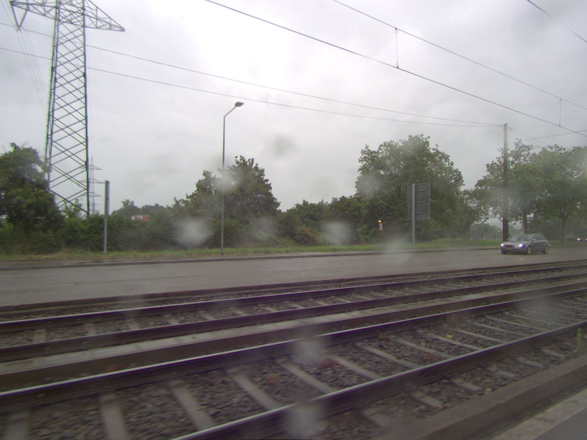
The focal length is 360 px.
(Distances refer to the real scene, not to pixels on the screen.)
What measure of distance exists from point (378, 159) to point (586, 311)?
160 ft

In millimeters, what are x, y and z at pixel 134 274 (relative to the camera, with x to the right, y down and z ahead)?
(-5109, 1678, 11369)

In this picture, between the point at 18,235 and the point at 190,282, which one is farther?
the point at 18,235

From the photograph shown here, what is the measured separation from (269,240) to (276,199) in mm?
13120

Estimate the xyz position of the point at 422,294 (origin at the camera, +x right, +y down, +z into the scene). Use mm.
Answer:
(3084, 1705, 8758)

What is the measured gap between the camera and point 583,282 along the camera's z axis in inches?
448

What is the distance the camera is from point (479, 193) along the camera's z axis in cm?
4859

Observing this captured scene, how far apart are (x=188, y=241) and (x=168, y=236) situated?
5.50 ft

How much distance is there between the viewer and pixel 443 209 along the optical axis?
57155 mm

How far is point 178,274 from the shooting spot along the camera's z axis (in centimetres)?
1171

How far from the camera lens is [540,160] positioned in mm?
46643

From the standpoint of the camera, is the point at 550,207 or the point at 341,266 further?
the point at 550,207

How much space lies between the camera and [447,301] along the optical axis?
7738 millimetres

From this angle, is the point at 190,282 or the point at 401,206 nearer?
the point at 190,282

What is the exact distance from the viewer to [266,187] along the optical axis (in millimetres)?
34064

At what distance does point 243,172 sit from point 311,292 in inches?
1113

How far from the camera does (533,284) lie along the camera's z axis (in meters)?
9.87

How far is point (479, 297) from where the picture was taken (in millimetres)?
8354

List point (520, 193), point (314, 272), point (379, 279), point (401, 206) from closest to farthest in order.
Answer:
point (379, 279)
point (314, 272)
point (520, 193)
point (401, 206)

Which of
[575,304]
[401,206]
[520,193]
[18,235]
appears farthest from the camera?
[401,206]

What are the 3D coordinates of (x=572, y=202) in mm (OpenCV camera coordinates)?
(42849, -2520, 57256)

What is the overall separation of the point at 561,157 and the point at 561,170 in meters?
12.6

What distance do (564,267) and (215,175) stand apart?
92.8 feet
